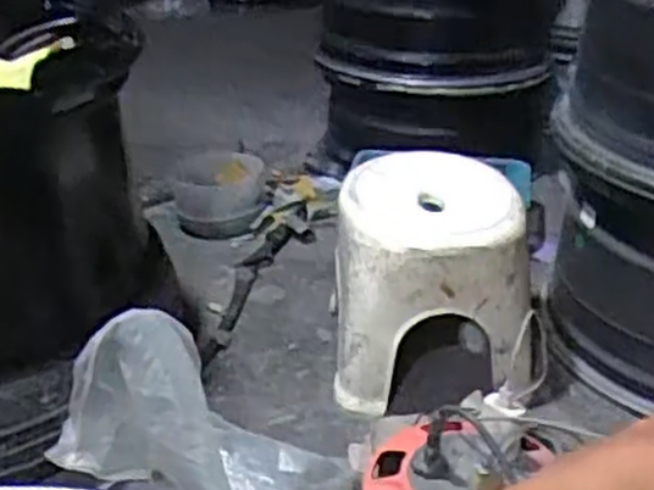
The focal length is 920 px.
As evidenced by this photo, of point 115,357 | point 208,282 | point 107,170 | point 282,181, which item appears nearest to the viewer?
point 115,357

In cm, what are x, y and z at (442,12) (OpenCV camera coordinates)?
(17.9, -35.4, 140.7)

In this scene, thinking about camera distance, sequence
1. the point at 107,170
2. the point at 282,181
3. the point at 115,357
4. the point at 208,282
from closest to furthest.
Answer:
the point at 115,357
the point at 107,170
the point at 208,282
the point at 282,181

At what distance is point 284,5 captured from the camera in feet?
7.110

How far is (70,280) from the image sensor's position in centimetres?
99.9

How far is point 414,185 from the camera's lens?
3.633ft

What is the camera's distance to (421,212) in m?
1.070

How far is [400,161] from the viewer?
3.726ft

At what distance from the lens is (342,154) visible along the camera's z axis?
1.526 metres

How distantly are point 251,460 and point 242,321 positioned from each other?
37.8 cm

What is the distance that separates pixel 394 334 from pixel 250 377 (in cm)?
20.3

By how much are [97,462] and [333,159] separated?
2.698 ft

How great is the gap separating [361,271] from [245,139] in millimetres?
757

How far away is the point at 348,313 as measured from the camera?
3.442 ft

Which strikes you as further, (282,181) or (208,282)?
(282,181)

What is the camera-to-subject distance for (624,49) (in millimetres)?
892

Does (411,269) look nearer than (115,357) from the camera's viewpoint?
No

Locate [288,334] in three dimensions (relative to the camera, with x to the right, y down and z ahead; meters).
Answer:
(-0.049, 0.120, 1.230)

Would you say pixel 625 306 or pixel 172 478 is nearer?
pixel 172 478

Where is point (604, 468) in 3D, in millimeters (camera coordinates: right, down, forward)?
(186, 150, 594)

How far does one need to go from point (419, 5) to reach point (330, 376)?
60.0 cm

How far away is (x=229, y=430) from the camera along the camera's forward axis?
929 mm

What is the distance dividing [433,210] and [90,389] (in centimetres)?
45.0
